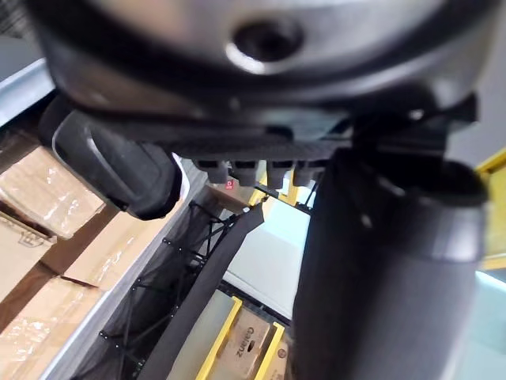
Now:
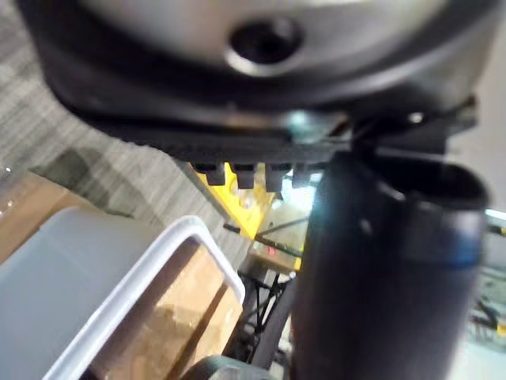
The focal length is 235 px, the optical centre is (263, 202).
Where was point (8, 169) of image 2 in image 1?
out of view
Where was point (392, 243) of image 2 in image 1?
on the gripper
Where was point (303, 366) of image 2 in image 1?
on the gripper
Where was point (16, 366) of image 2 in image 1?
out of view
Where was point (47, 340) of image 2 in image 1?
out of view
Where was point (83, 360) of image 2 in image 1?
out of view
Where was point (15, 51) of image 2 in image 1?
out of view
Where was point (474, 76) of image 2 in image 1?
on the gripper
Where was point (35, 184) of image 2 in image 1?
out of view
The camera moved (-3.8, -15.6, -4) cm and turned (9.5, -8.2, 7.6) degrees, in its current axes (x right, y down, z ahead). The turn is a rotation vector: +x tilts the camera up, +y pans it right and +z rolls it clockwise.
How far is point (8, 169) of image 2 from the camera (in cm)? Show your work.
Same point in image 1: out of view, so can't triangulate
Depth ≈ 54.1 cm
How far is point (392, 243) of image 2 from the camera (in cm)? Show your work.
Same point in image 1: it moves with the camera, so can't triangulate
Depth ≈ 4.5 cm
